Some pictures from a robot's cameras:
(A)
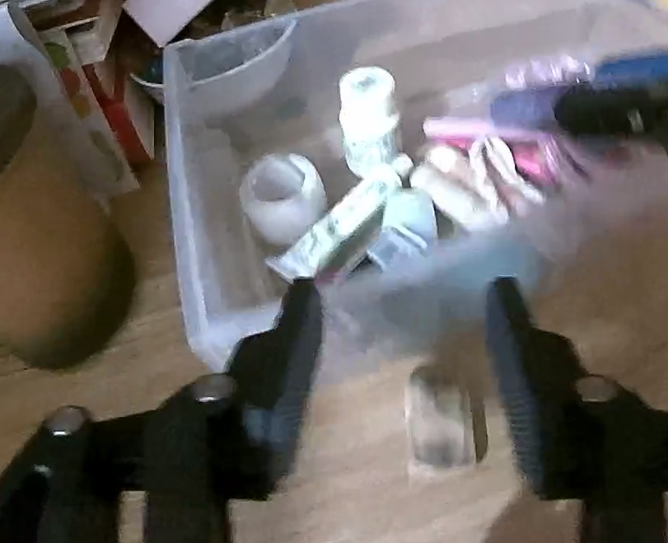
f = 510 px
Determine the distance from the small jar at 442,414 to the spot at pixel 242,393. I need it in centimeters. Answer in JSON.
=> {"answer_cm": 12.0}
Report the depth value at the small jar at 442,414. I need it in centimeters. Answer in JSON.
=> {"answer_cm": 18.8}
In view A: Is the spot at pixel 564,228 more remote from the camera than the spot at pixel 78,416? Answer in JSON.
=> {"answer": true}
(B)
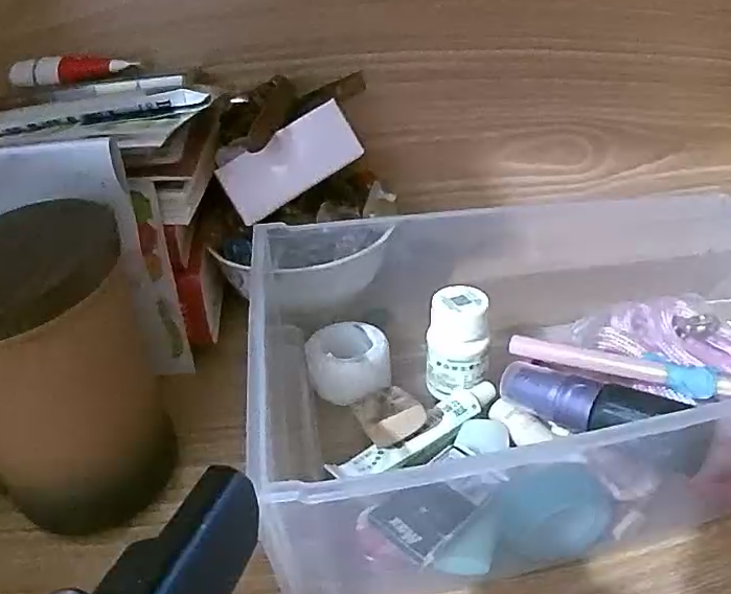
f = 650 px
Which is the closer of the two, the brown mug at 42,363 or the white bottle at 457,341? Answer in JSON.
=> {"answer": "brown mug"}
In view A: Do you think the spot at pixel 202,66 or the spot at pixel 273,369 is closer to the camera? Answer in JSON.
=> {"answer": "spot at pixel 273,369"}
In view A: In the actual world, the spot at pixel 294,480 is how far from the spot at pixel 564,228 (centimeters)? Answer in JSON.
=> {"answer_cm": 13.4}
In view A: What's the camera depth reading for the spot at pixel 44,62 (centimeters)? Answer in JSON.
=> {"answer_cm": 18.6}
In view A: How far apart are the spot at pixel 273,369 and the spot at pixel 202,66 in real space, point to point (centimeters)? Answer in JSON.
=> {"answer_cm": 19.2}
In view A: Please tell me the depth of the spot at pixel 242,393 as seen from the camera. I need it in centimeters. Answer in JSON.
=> {"answer_cm": 8.8}
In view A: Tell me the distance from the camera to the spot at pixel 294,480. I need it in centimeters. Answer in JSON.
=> {"answer_cm": 18.3}
